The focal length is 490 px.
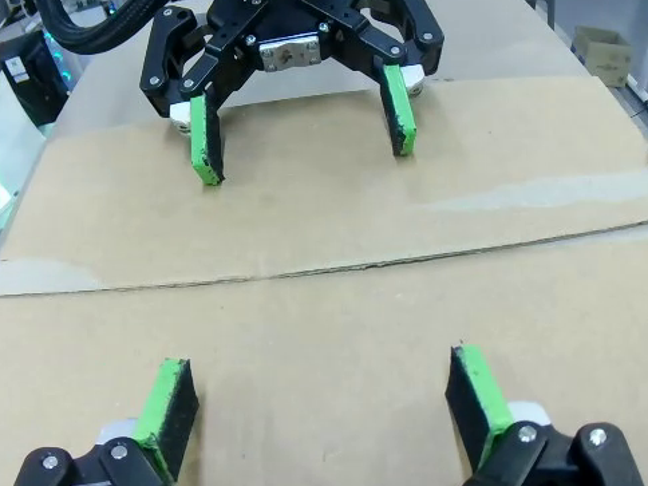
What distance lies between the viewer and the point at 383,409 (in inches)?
5.44

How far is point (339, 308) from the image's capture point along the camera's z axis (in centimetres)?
16.3

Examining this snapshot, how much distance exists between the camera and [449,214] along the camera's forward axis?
0.207 m

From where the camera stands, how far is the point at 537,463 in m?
0.085

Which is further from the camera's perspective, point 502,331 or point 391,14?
point 391,14

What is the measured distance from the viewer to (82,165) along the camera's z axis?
0.255m

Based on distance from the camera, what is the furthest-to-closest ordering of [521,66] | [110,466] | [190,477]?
1. [521,66]
2. [190,477]
3. [110,466]

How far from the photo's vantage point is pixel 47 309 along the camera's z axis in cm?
19.3

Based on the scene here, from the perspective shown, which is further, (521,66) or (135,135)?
(521,66)

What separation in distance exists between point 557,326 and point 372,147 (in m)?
0.126

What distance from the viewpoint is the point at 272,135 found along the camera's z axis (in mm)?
249

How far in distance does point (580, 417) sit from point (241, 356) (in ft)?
0.363

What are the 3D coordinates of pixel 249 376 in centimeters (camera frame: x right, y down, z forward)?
(-2.3, 4.2, 14.9)

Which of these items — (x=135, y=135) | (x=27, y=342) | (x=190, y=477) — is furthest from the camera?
(x=135, y=135)

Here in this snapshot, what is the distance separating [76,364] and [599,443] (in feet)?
0.539

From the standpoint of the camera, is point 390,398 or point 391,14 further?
point 391,14

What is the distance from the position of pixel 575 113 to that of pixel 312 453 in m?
0.227

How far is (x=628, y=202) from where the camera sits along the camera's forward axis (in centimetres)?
20.3

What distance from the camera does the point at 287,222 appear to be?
212mm

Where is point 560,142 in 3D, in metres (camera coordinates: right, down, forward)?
(0.124, -0.051, 0.231)

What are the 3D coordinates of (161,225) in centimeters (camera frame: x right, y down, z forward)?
(-7.5, -0.8, 21.8)

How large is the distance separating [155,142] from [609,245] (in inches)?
9.25

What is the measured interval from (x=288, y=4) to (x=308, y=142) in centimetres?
7.1
